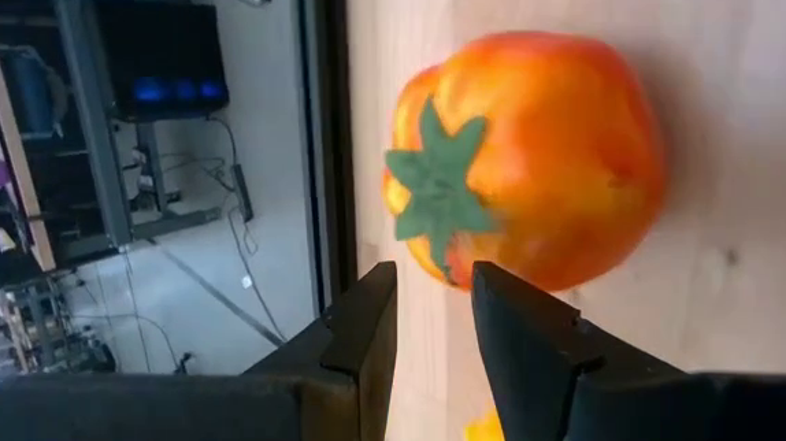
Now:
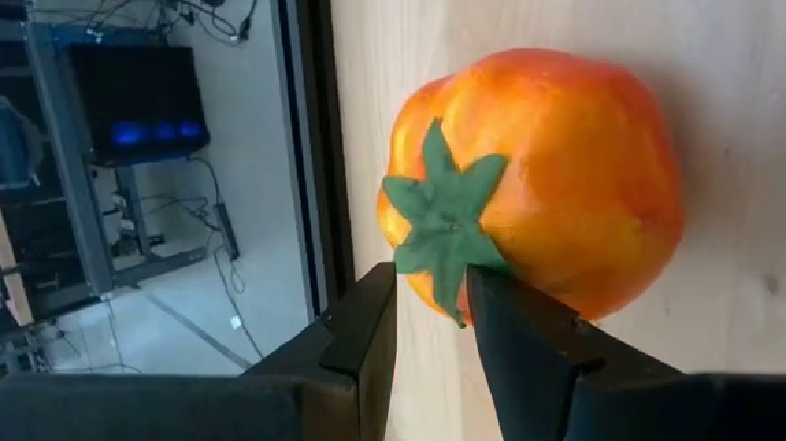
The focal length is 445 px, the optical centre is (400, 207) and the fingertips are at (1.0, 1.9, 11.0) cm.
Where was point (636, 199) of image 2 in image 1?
[613, 166]
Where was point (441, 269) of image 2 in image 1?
[436, 232]
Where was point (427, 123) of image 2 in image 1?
[423, 99]
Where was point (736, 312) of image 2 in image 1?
[698, 282]
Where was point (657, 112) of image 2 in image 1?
[637, 90]
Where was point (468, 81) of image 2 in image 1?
[461, 59]
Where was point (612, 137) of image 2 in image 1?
[587, 112]
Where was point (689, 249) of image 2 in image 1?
[661, 224]
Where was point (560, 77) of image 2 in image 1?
[542, 59]
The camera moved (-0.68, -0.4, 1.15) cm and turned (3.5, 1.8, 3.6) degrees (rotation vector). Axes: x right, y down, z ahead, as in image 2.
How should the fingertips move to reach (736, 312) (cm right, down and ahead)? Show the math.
Same point in image 1: (698, 282)
Lens distortion: small
With the camera's turn undone = (698, 282) rotated by (-3.5, -1.8, -3.6) degrees = (686, 290)
Disparity in x = 686 - 736 = -50 px
Pixels from centre = 686 - 400 = 286 px
Depth = (focal length * move right - pixels from centre * move ahead) / disparity = (445 * (-0.68) - 286 * 1.15) / (-50) = (-302.6 - 328.9) / (-50) = -631.5 / (-50) = 12.6 cm
Right of the camera = (x - centre x) * depth / focal length = (736 - 400) * 12.6 / 445 = 9.5 cm
Down from the camera = (y - centre y) * depth / focal length = (312 - 207) * 12.6 / 445 = 3.0 cm
Offset = (right, down, depth) - fingertips = (9.5, 3.0, 12.6) - (1.0, 1.9, 11.0) = (8.5, 1.1, 1.6) cm
Is that point where the fingertips would close? no
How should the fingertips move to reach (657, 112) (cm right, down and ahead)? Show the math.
Same point in image 1: (637, 90)
Lens distortion: small
With the camera's turn undone = (637, 90) rotated by (-3.5, -1.8, -3.6) degrees = (609, 107)
Disparity in x = 609 - 657 = -48 px
Pixels from centre = 609 - 400 = 209 px
Depth = (focal length * move right - pixels from centre * move ahead) / disparity = (445 * (-0.68) - 209 * 1.15) / (-48) = (-302.6 - 240.35) / (-48) = -542.95 / (-48) = 11.3 cm
Right of the camera = (x - centre x) * depth / focal length = (657 - 400) * 11.3 / 445 = 6.5 cm
Down from the camera = (y - centre y) * depth / focal length = (112 - 207) * 11.3 / 445 = -2.4 cm
Offset = (right, down, depth) - fingertips = (6.5, -2.4, 11.3) - (1.0, 1.9, 11.0) = (5.5, -4.3, 0.3) cm
Is that point where the fingertips would close? no
